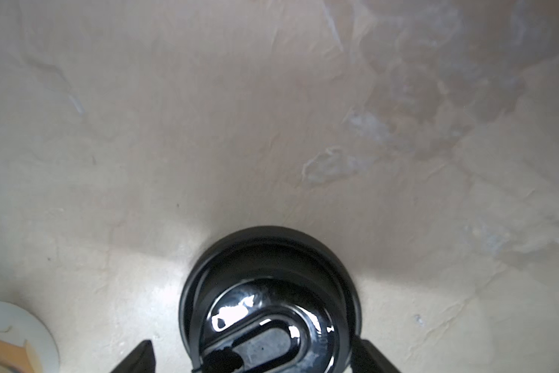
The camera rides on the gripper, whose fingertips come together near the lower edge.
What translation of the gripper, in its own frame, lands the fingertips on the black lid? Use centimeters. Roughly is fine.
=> 1 centimeter right, then 1 centimeter up, then 2 centimeters forward
